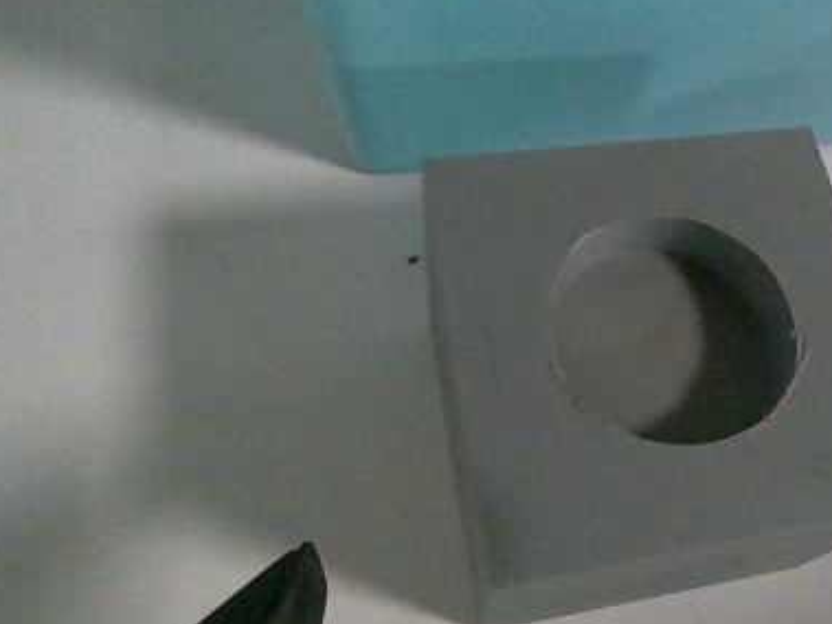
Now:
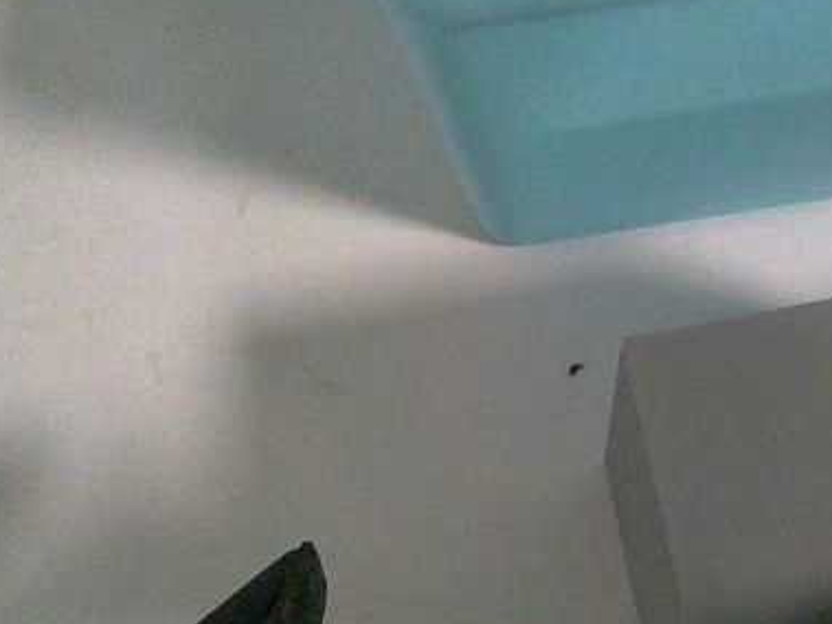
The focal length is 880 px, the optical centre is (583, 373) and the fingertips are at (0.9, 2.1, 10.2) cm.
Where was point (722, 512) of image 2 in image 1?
[472, 254]
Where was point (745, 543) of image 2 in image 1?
[484, 271]
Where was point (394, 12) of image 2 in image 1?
out of view
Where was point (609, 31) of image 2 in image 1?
out of view
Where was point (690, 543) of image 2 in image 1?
[452, 270]
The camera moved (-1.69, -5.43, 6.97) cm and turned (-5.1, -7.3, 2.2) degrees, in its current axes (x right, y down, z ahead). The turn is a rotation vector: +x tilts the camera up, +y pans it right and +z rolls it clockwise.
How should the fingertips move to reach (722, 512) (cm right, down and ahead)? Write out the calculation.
In image 1: (472, 254)
Lens distortion: small
Corrected for the turn = (472, 254) rotated by (5.1, 7.3, -2.2) degrees = (578, 177)
Shift in y = 177 - 512 = -335 px
Pixels from centre = 177 - 373 = -196 px
Depth = (focal length · move down - pixels from centre · move ahead) / shift = (880 · (-5.43) - (-196) · 6.97) / (-335) = (-4778.4 - (-1366.12)) / (-335) = -3412.28 / (-335) = 10.2 cm
Right of the camera = (x - centre x) · depth / focal length = (722 - 583) · 10.2 / 880 = 1.6 cm
Down from the camera = (y - centre y) · depth / focal length = (512 - 373) · 10.2 / 880 = 1.6 cm
From the fingertips = (right, down, depth) - fingertips = (1.6, 1.6, 10.2) - (0.9, 2.1, 10.2) = (0.7, -0.5, 0.0) cm
Between the fingers? yes
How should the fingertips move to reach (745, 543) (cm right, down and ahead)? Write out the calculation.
In image 1: (484, 271)
Lens distortion: small
Corrected for the turn = (484, 271) rotated by (5.1, 7.3, -2.2) degrees = (591, 193)
Shift in y = 193 - 543 = -350 px
Pixels from centre = 193 - 373 = -180 px
Depth = (focal length · move down - pixels from centre · move ahead) / shift = (880 · (-5.43) - (-180) · 6.97) / (-350) = (-4778.4 - (-1254.6)) / (-350) = -3523.8 / (-350) = 10.1 cm
Right of the camera = (x - centre x) · depth / focal length = (745 - 583) · 10.1 / 880 = 1.9 cm
Down from the camera = (y - centre y) · depth / focal length = (543 - 373) · 10.1 / 880 = 2.0 cm
From the fingertips = (right, down, depth) - fingertips = (1.9, 2.0, 10.1) - (0.9, 2.1, 10.2) = (1.0, -0.1, -0.1) cm
Between the fingers? yes
